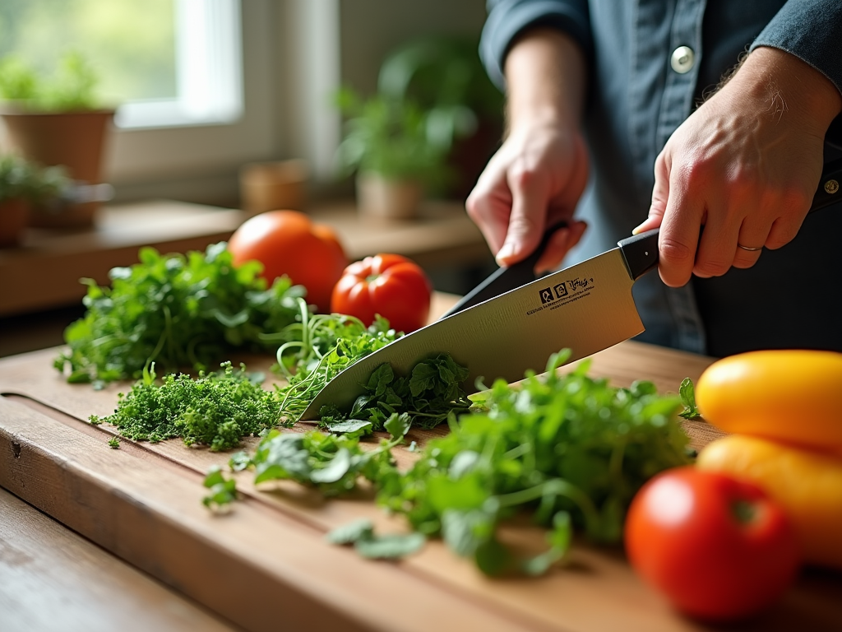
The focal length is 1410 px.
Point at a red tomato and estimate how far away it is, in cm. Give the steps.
Pixel: (710, 542)
Opposite edges: (631, 504), (792, 582)
Apparent size = √((792 − 631)² + (582 − 504)²) = 179 px
Real size ≈ 7.1 cm
Depth = focal length × real size ÷ apparent size = 1410 × 7.1 ÷ 179 = 55.9 cm
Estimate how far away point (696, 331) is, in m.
0.91
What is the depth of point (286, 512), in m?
0.65
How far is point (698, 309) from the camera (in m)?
0.90
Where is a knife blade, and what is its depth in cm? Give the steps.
Pixel: (519, 326)
Opposite edges: (302, 415), (655, 263)
Apparent size = √((655 − 302)² + (415 − 263)²) = 384 px
Real size ≈ 20.4 cm
Depth = focal length × real size ÷ apparent size = 1410 × 20.4 ÷ 384 = 74.9 cm
